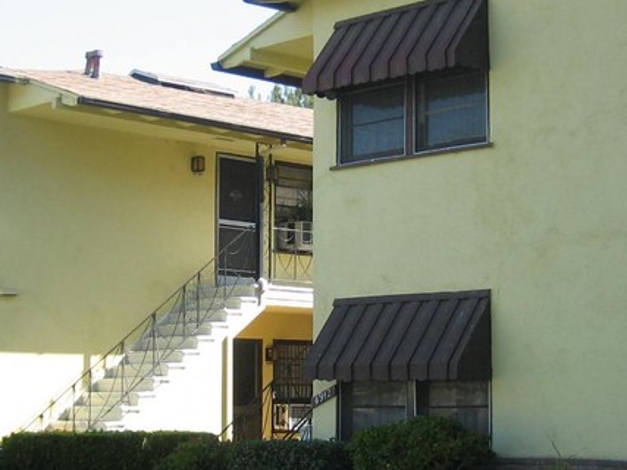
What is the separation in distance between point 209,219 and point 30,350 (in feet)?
13.5

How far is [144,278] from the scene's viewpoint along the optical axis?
73.4 ft

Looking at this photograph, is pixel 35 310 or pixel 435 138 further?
pixel 35 310

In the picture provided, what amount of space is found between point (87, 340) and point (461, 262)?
9051 millimetres

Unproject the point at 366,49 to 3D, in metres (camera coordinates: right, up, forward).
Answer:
(0.56, 1.94, 14.69)

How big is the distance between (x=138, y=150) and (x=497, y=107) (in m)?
9.82

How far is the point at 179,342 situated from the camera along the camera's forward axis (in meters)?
21.4

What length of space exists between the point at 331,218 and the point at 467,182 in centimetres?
187

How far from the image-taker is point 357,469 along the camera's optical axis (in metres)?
13.3

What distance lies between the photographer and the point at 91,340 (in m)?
21.6

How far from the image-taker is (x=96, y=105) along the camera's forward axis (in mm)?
19800

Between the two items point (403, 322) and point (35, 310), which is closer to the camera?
point (403, 322)

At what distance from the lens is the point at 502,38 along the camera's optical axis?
14.0 metres

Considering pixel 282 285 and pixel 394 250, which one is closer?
pixel 394 250

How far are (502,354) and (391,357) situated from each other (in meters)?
1.12

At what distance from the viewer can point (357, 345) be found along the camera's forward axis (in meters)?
14.3

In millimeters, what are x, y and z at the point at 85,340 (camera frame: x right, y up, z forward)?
(-3498, -1619, 21487)

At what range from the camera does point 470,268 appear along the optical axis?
1400cm

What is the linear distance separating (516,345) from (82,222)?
32.5 ft

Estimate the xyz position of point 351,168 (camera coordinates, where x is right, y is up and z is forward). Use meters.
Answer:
(0.42, 0.72, 15.19)

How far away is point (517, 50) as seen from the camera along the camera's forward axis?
13842 mm
